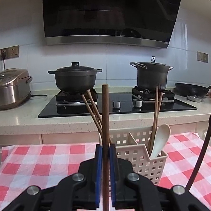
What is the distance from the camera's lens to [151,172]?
29.8cm

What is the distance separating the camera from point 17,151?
1.555ft

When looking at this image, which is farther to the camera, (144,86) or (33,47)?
(33,47)

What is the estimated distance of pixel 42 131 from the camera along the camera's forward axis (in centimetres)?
50.9

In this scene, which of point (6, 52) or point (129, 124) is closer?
point (129, 124)

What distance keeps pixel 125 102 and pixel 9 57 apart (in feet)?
3.091

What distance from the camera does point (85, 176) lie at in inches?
3.04

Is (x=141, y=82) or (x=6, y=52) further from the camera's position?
(x=6, y=52)

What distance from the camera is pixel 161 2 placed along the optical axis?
755 millimetres

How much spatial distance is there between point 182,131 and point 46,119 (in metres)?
0.617

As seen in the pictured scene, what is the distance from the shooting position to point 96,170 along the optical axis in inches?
3.31

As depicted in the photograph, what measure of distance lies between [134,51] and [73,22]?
52.0cm

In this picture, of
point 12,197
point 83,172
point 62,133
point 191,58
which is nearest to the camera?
point 83,172

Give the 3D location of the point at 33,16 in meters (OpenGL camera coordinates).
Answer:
(-0.549, 0.689, -0.877)

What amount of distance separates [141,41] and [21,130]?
37.16 inches

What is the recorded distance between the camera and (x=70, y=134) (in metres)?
0.543

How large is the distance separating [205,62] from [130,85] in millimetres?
879

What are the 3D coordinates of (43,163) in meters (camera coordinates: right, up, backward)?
(-0.203, -0.188, -0.423)

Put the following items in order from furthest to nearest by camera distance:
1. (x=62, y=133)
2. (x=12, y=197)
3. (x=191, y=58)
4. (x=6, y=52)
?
(x=191, y=58) → (x=6, y=52) → (x=62, y=133) → (x=12, y=197)

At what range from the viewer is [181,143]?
541 mm

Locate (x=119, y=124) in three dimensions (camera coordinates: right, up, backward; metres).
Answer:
(0.052, -0.071, -0.549)

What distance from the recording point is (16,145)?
0.516m

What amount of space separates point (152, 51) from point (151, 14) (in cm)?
34.4
